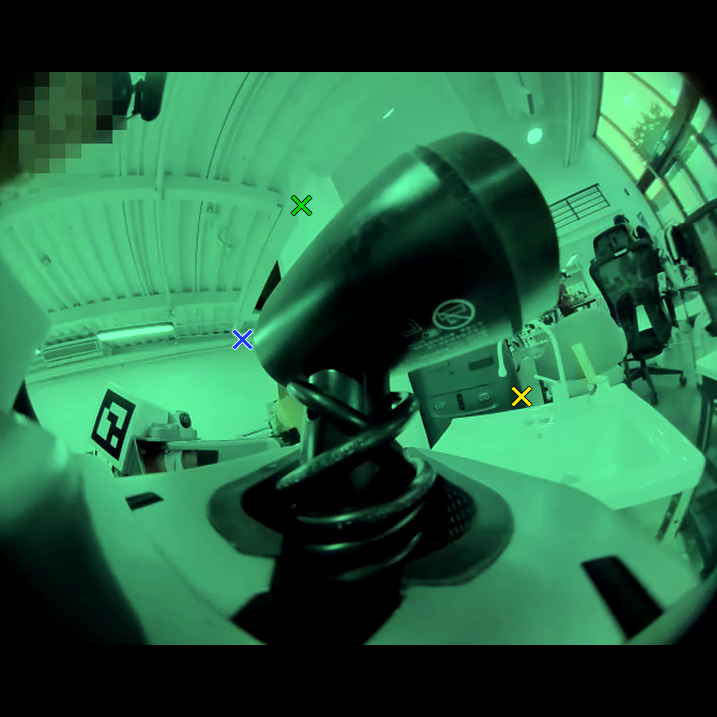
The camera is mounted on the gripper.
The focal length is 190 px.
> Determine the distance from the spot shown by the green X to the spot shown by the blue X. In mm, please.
3740 mm
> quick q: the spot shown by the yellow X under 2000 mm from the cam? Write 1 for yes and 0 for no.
1
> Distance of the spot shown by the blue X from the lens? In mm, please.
3998 mm
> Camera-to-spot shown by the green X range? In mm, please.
1118 mm
